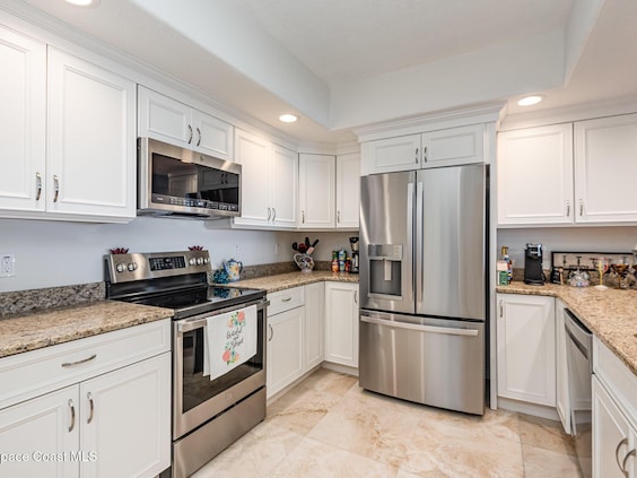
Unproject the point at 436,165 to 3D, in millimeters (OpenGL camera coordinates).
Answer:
(900, 561, -2662)

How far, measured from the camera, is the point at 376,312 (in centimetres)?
276

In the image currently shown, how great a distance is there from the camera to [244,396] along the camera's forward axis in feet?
7.11

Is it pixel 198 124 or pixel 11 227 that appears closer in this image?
pixel 11 227

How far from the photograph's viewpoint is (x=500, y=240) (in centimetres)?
300

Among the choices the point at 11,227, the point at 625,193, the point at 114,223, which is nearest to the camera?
the point at 11,227

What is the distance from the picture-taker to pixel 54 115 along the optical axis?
1.52 m

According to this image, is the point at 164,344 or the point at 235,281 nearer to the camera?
the point at 164,344

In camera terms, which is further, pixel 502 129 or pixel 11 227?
pixel 502 129

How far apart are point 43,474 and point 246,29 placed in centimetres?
233

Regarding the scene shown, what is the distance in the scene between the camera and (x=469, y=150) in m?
2.56

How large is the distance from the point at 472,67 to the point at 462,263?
4.61 feet

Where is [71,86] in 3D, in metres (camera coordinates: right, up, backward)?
(-1.16, 0.72, -1.59)

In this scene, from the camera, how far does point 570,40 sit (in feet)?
6.70

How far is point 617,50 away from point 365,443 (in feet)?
8.44

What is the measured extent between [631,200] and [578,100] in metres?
0.78

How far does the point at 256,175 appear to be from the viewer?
2.83 meters

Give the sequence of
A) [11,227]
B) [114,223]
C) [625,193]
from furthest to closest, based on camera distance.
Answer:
[625,193], [114,223], [11,227]

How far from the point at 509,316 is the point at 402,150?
1.47 m

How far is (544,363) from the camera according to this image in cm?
240

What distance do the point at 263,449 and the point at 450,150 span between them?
7.87 ft

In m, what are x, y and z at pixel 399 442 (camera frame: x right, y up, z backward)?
(0.50, -1.27, -2.16)

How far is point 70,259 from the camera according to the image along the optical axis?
1.84m
